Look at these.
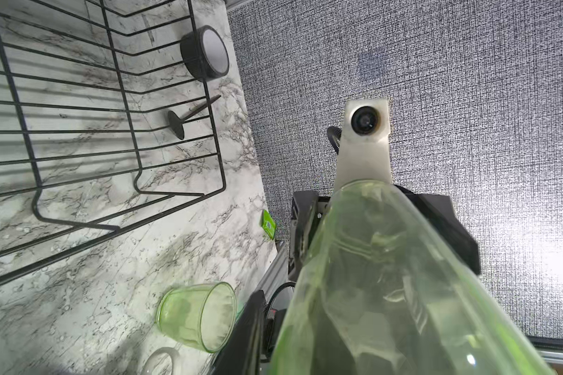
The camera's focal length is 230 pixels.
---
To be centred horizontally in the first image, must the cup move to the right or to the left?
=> right
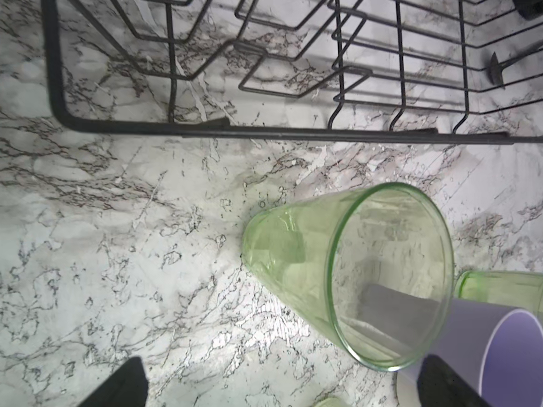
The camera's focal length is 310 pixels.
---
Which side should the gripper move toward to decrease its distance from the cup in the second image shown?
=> right
